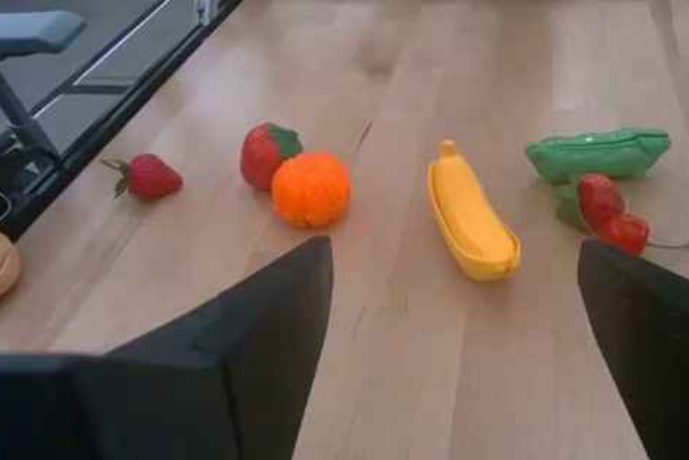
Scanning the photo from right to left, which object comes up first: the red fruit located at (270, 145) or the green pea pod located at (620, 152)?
the green pea pod
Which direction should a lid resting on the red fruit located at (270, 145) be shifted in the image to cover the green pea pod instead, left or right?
right
